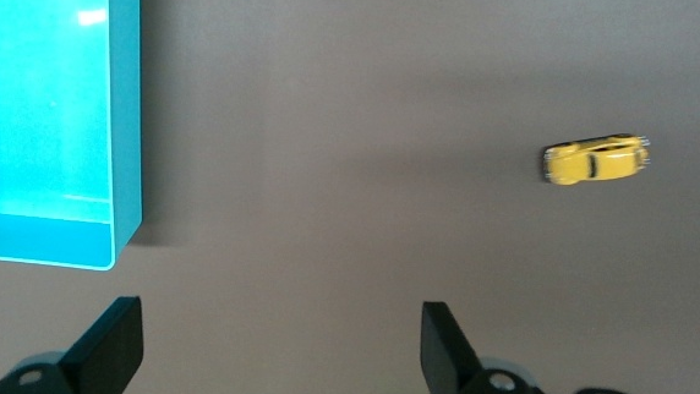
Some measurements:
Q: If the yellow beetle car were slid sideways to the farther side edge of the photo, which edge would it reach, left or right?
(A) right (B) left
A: (B)
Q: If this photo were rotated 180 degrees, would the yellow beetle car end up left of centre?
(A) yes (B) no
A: (A)
